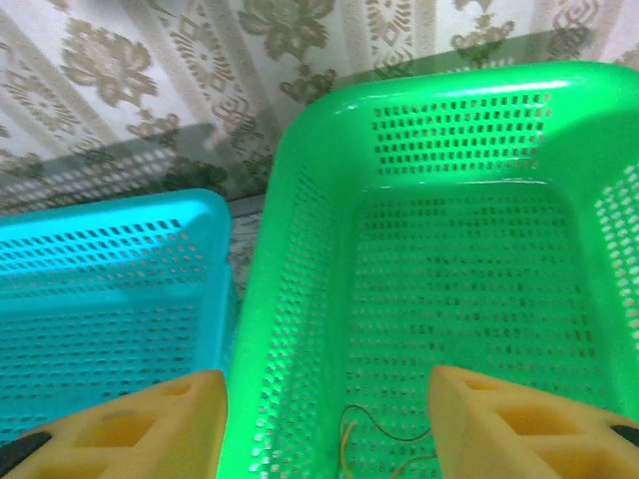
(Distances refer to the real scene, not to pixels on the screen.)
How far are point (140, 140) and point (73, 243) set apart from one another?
10.8 centimetres

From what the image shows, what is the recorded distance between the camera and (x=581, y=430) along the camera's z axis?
0.062 meters

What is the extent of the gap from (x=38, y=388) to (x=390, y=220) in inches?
13.69

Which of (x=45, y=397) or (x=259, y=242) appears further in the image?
(x=45, y=397)

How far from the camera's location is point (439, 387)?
0.086 m

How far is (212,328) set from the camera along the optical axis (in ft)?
0.725

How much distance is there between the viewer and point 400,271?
32.2cm

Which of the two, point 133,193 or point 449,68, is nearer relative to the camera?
point 449,68

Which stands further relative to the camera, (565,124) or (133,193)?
(133,193)

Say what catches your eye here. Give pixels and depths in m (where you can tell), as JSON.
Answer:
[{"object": "green basket", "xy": [300, 299], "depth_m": 0.267}, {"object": "thin dark strand", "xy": [383, 431]}, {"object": "thin yellowish wire", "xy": [343, 443]}]

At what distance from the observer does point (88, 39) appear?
0.274m

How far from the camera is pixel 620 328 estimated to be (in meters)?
0.257

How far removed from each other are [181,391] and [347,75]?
0.297 m

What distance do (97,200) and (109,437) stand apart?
40.6 cm

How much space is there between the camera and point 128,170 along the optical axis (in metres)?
0.383

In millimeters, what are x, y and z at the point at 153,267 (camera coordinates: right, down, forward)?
(-147, 25, 337)

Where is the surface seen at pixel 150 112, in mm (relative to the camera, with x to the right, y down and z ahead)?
(-147, -108, 331)

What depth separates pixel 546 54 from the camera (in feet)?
1.058
